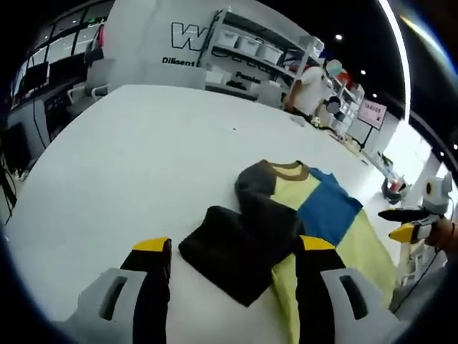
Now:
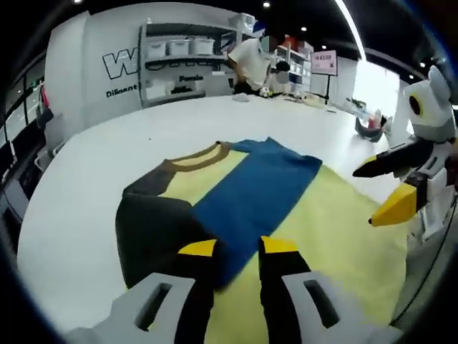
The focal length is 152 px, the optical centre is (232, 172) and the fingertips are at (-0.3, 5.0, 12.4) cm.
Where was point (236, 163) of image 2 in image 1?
[314, 186]
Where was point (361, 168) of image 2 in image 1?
[384, 211]
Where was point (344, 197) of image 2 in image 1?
[369, 238]
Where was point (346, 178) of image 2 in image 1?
[371, 224]
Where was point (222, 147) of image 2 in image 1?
[304, 168]
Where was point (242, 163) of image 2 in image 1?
[317, 188]
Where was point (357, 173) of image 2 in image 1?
[381, 214]
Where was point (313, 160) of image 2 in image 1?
[357, 203]
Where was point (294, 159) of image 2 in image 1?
[346, 197]
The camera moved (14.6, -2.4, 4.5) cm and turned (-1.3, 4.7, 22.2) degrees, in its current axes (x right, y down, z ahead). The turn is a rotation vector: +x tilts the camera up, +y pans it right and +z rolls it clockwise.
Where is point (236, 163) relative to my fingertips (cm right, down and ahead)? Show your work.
Same point in image 1: (314, 186)
Lens distortion: too large to triangulate
Depth by eye ≈ 27.1 cm
Right of the camera = (x − centre x) × depth ÷ focal length = (236 − 232) × 27.1 ÷ 152 = 0.7 cm
Down from the camera = (y − centre y) × depth ÷ focal length = (163 − 172) × 27.1 ÷ 152 = -1.6 cm
From the fingertips = (right, down, depth) − fingertips = (0.7, -1.6, 27.1) − (-0.3, 5.0, 12.4) = (1.0, -6.6, 14.7) cm
Between the fingers? no
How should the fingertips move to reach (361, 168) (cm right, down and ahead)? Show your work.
Same point in image 1: (384, 211)
Lens distortion: noticeable, but triangulation still works here
Without the rotation = (384, 211) rotated by (1.3, -4.7, -22.2) degrees = (363, 151)
Parallax in y = 151 − 168 = -17 px
Pixels from centre = 151 − 172 = -21 px
Depth = (focal length × move down − pixels from centre × move ahead) ÷ parallax = (152 × (-2.4) − (-21) × 4.5) ÷ (-17) = (-364.8 − (-94.5)) ÷ (-17) = -270.3 ÷ (-17) = 15.9 cm
Right of the camera ≈ 18.4 cm
Down from the camera ≈ -0.6 cm
From the fingertips = (right, down, depth) − fingertips = (18.4, -0.6, 15.9) − (-0.3, 5.0, 12.4) = (18.7, -5.6, 3.5) cm
Between the fingers? no
